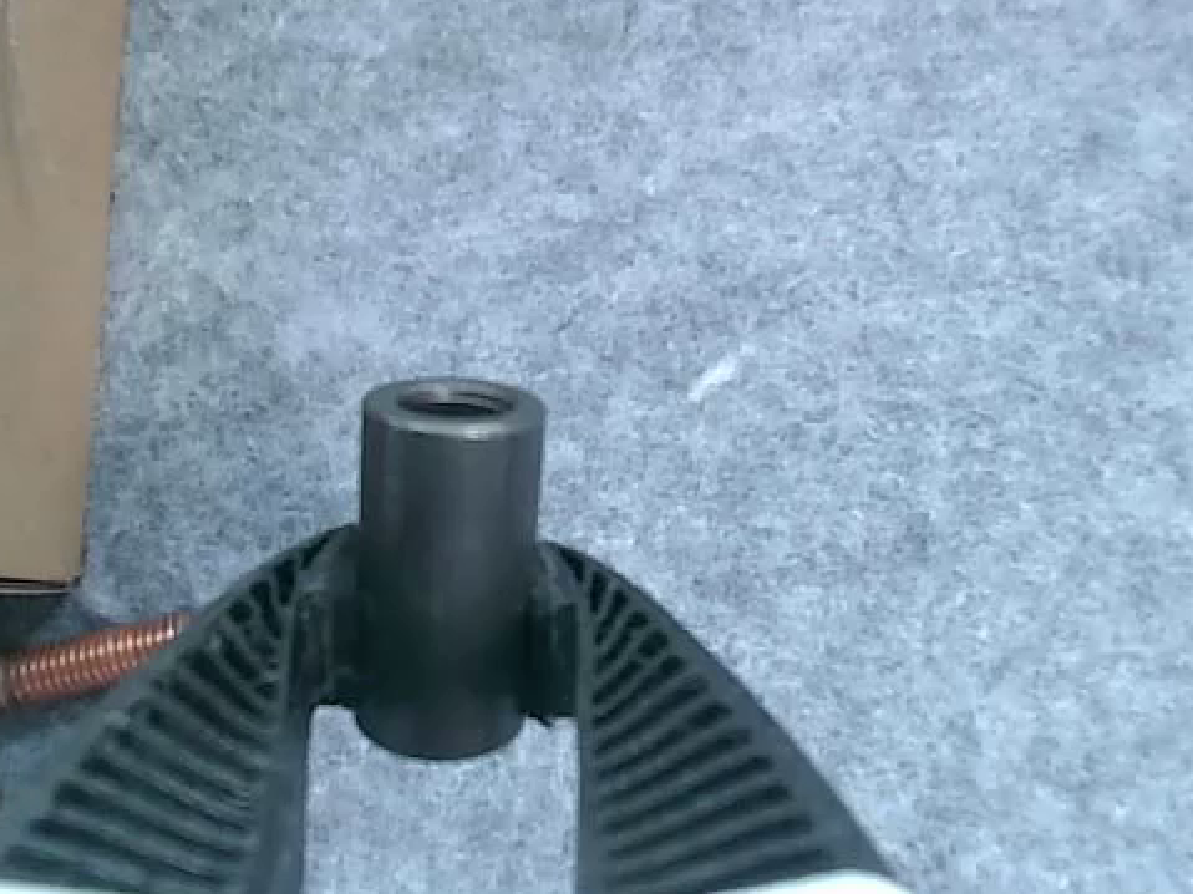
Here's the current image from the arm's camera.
Estimate the camera's range to the box. I need it in mm.
The z-distance from the camera to the box is 168 mm.
Estimate the camera's range to the black sleeve. I need it in mm.
The z-distance from the camera to the black sleeve is 107 mm.
The length of the black sleeve is what? I need it in mm.
The longest measurement of the black sleeve is around 38 mm.
Teleop here, how wide is the black sleeve so I can set the jaws? I need it in mm.
The width across the black sleeve works out to 18 mm.
